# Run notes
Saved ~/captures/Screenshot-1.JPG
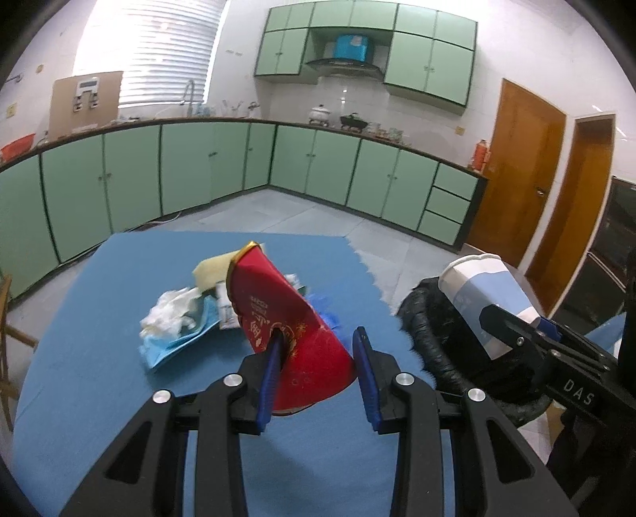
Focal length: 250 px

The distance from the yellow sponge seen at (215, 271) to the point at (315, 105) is 287 centimetres.
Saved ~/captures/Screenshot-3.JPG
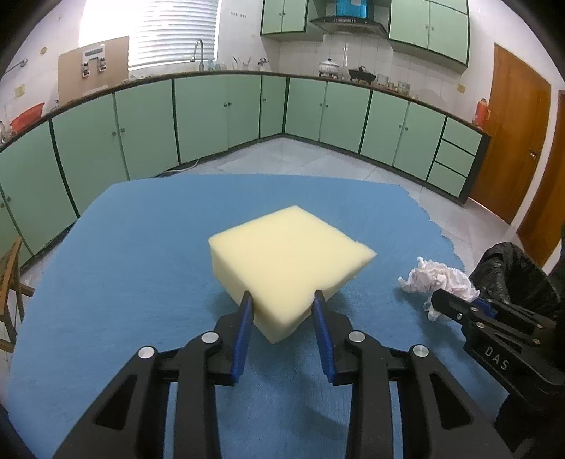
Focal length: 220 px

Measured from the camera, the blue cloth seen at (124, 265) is 19 centimetres away.
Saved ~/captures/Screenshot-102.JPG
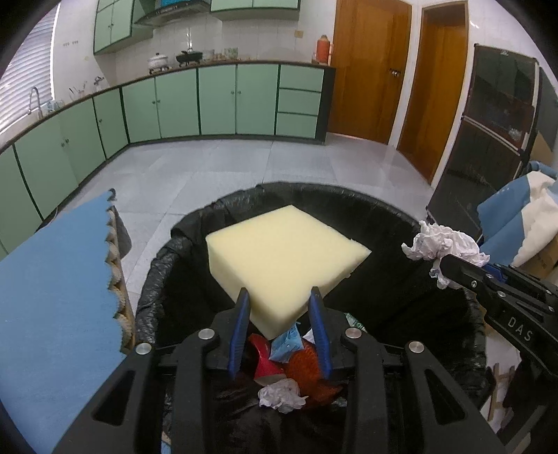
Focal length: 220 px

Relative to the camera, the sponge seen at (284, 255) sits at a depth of 14 centimetres.
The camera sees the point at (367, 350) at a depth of 6 centimetres.
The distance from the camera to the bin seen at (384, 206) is 26 centimetres.
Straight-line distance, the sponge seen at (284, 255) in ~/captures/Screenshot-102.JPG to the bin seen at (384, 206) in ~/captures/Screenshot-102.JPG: 19 centimetres.
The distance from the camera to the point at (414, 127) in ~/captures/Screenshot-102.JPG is 181 centimetres.
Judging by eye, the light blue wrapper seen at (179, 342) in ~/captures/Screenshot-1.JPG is 22 centimetres from the camera.
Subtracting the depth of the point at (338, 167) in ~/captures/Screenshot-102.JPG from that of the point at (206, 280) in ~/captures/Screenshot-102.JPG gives -131 centimetres.
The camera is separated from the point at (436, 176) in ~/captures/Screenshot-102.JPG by 145 centimetres.
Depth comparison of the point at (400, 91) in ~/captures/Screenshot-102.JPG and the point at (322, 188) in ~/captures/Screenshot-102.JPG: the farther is the point at (400, 91) in ~/captures/Screenshot-102.JPG.
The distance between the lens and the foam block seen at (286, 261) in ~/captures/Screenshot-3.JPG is 13 centimetres.
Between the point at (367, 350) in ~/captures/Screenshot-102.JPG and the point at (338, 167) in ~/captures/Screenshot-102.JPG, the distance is 162 centimetres.
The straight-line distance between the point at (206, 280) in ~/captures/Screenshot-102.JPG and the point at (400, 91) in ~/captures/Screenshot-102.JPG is 269 centimetres.
